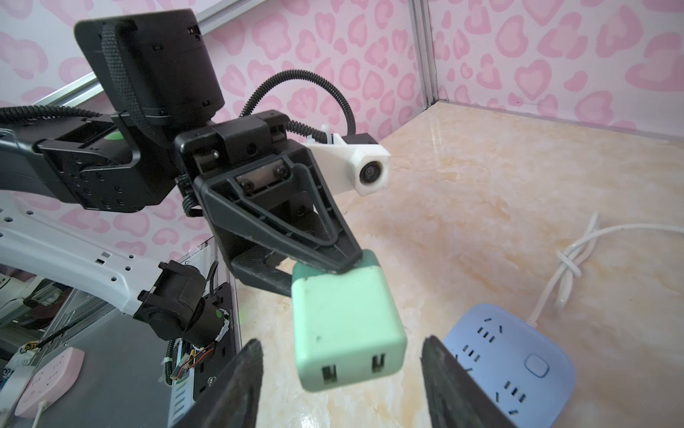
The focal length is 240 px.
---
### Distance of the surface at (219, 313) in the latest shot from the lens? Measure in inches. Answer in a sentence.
Relative to the camera, the surface at (219, 313) in the latest shot sits at a depth of 16.7 inches.

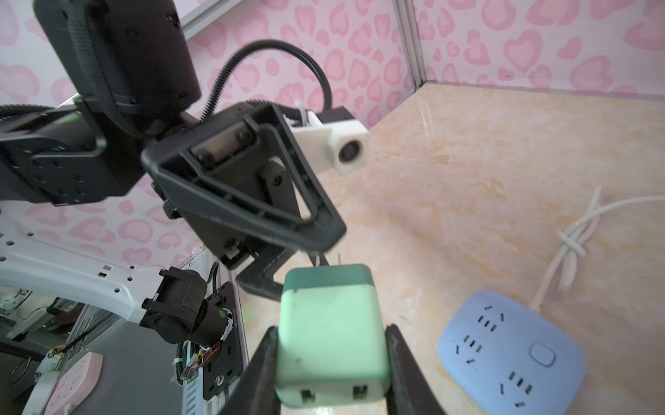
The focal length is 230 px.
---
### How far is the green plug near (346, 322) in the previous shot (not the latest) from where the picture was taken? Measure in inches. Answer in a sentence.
The green plug near (346, 322) in the previous shot (not the latest) sits 3.6 inches from the camera.

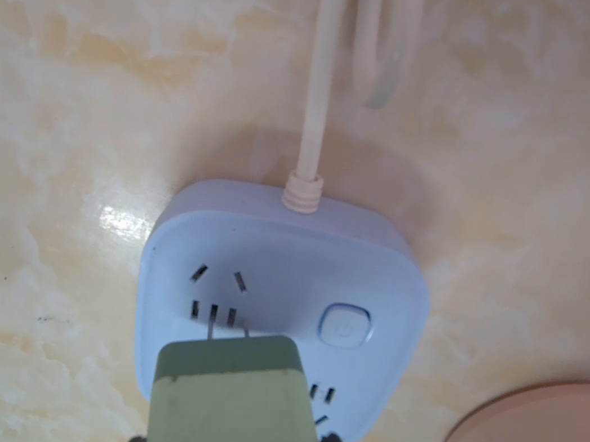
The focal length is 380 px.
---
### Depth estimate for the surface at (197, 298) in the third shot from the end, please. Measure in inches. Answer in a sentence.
The camera sees the surface at (197, 298) in the third shot from the end at a depth of 14.7 inches.

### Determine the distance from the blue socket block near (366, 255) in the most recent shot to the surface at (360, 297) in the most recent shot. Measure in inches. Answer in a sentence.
Going straight from the blue socket block near (366, 255) in the most recent shot to the surface at (360, 297) in the most recent shot covers 0.6 inches.

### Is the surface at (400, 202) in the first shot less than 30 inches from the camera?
Yes.

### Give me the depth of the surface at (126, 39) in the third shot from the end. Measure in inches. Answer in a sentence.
Along the camera's viewing axis, the surface at (126, 39) in the third shot from the end is 5.4 inches out.

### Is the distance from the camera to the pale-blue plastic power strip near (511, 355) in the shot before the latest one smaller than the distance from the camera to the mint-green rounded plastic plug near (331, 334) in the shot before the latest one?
No.

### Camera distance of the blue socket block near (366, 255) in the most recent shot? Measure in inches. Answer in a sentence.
The blue socket block near (366, 255) in the most recent shot has a depth from the camera of 4.7 inches.

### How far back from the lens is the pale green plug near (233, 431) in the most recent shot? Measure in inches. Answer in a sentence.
Measured from the camera, the pale green plug near (233, 431) in the most recent shot is 3.2 inches away.

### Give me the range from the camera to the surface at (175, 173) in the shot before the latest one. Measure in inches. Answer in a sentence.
Looking through the camera, the surface at (175, 173) in the shot before the latest one is about 3.9 inches away.

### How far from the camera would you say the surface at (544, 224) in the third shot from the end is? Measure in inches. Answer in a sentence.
Along the camera's viewing axis, the surface at (544, 224) in the third shot from the end is 13.5 inches out.

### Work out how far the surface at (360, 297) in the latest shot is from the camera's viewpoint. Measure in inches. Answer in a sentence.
The camera's distance to the surface at (360, 297) in the latest shot comes out to 4.9 inches.

